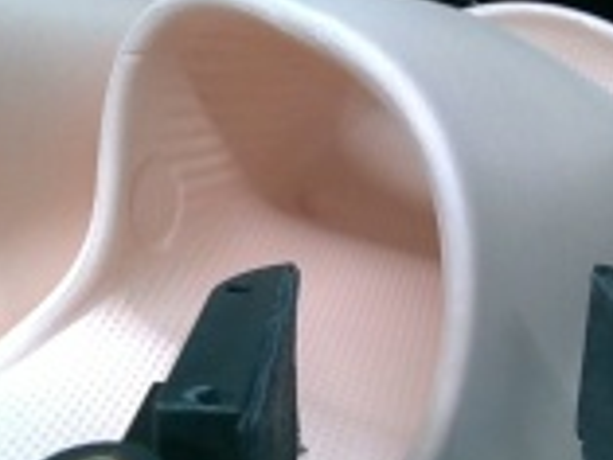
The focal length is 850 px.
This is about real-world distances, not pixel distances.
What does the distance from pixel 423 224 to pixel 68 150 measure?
3.13 inches

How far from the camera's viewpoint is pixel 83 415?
0.141 meters

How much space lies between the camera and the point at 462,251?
0.116 meters

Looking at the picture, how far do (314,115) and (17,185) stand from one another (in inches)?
2.71

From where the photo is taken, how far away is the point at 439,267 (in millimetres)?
182

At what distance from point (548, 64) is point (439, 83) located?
4.7 cm

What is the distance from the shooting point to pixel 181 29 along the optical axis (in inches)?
5.99

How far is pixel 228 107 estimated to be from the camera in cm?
17.8

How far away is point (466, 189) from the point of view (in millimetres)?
117

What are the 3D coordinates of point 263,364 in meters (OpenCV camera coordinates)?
(-0.004, 0.012, 0.075)

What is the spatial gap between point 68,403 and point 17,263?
0.045 meters

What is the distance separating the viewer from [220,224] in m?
0.183

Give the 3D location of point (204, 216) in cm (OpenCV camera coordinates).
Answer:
(-2.1, -0.3, 17.9)

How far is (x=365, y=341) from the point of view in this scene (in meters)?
0.163

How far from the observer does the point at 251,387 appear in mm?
71

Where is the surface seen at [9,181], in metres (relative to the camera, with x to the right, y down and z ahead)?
(-0.058, -0.009, 0.171)

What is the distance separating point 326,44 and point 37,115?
0.232 ft
